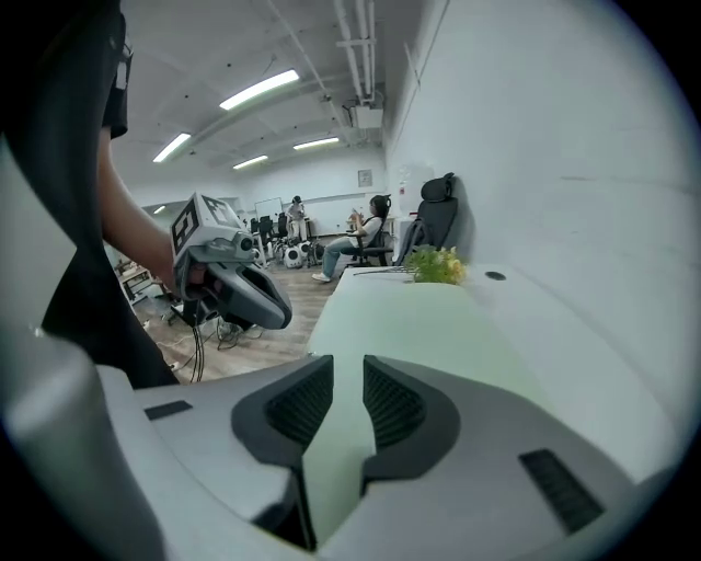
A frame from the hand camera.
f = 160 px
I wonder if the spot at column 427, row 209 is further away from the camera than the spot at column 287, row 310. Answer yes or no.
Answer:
Yes
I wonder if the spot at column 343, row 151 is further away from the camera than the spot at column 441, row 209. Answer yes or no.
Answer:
Yes
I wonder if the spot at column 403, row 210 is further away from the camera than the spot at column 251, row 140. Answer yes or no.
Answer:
No
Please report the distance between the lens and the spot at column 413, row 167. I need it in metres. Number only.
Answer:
1.21
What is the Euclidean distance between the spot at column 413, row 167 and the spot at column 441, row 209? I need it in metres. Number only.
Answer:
0.66
